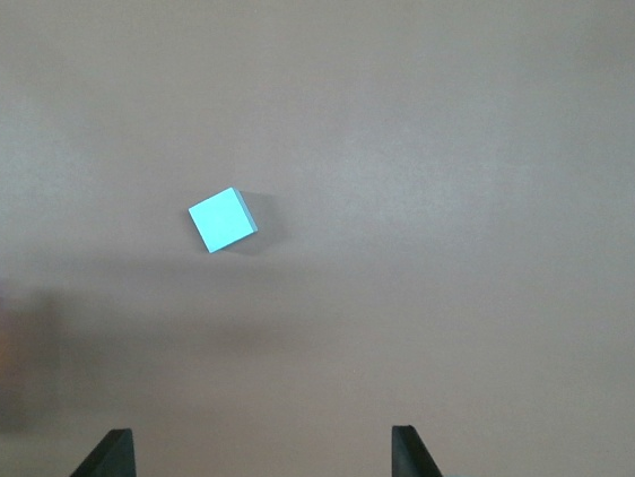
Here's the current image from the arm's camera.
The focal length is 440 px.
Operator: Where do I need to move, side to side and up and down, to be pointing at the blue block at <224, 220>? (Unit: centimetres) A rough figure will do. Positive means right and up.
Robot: (-7, +8)
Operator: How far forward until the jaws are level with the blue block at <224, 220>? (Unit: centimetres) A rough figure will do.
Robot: 37
